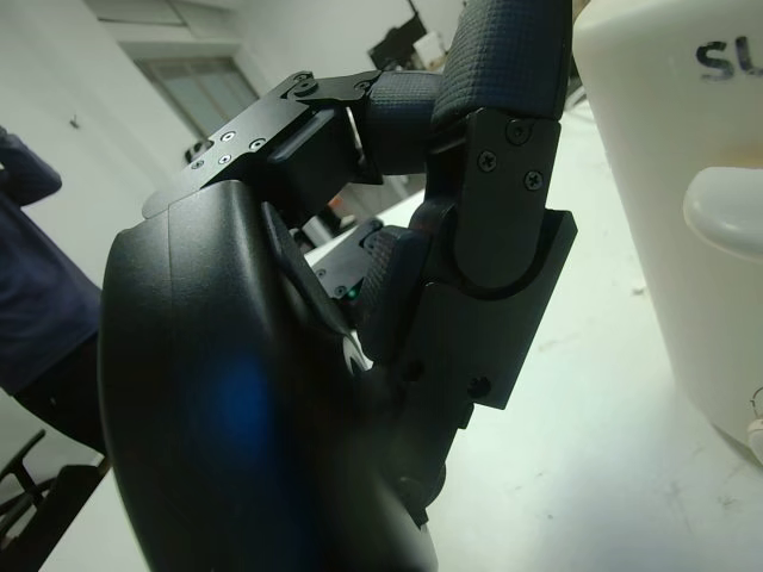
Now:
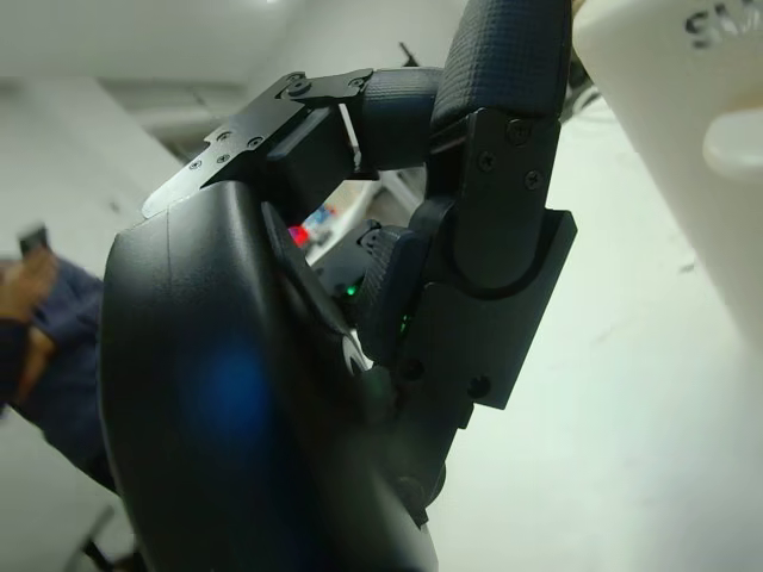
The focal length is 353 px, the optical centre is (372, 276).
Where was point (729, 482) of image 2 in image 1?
[637, 509]
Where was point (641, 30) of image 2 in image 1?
[648, 47]
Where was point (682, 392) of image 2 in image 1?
[610, 413]
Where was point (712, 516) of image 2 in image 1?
[615, 540]
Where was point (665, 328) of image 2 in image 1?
[607, 347]
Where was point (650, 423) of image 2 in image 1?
[574, 438]
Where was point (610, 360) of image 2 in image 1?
[550, 370]
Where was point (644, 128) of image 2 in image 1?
[627, 155]
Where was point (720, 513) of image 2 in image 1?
[624, 538]
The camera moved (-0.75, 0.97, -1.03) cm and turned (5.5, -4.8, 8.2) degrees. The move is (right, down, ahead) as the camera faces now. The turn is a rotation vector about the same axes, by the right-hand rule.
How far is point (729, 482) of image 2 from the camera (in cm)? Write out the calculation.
Match in image 1: (637, 509)
Lens distortion: too large to triangulate
Depth ≈ 13.2 cm
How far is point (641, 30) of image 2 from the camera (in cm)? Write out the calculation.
Match in image 1: (648, 47)
Lens distortion: small
Without the rotation = (648, 47) rotated by (-5.5, 4.8, -8.2) degrees = (645, 41)
Parallax in y = 41 - 30 = 11 px
Pixels from centre = 41 - 276 = -235 px
Depth = (focal length · move down - pixels from centre · move ahead) / parallax = (353 · 0.97 - (-235) · (-1.03)) / 11 = (342.41 - 242.05) / 11 = 100.36 / 11 = 9.1 cm
